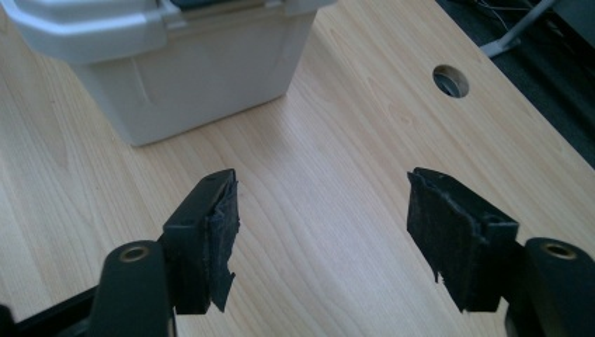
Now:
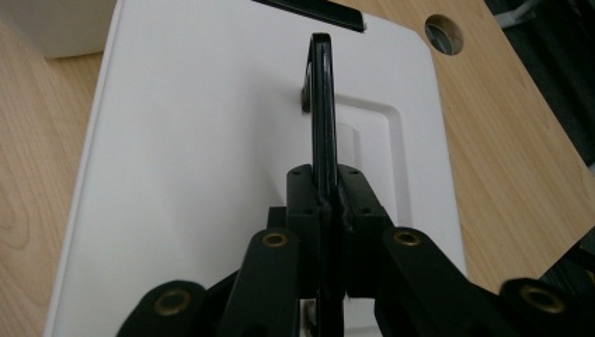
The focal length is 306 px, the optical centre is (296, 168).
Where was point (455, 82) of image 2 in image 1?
[468, 120]
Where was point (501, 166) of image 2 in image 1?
[525, 190]
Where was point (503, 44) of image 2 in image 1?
[502, 81]
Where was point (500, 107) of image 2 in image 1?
[512, 137]
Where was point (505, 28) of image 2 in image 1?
[494, 56]
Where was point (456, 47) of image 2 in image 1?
[463, 89]
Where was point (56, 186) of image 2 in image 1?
hidden
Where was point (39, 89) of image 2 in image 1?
[129, 172]
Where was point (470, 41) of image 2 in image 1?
[475, 84]
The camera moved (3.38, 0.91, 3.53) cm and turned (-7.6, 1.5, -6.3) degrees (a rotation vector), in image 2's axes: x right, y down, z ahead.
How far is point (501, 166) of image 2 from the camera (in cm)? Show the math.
Match in image 1: (525, 190)
Lens distortion: small
Without the rotation = (525, 190) rotated by (7.6, -1.5, 6.3) degrees = (510, 173)
Shift in x = 510 - 501 = 9 px, too small to triangulate
Depth ≈ 30.2 cm
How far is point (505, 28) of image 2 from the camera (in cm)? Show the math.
Match in image 1: (494, 56)
Lens distortion: small
Without the rotation = (494, 56) rotated by (7.6, -1.5, 6.3) degrees = (507, 33)
Shift in y = 33 - 28 = 5 px, too small to triangulate
Depth ≈ 128.2 cm
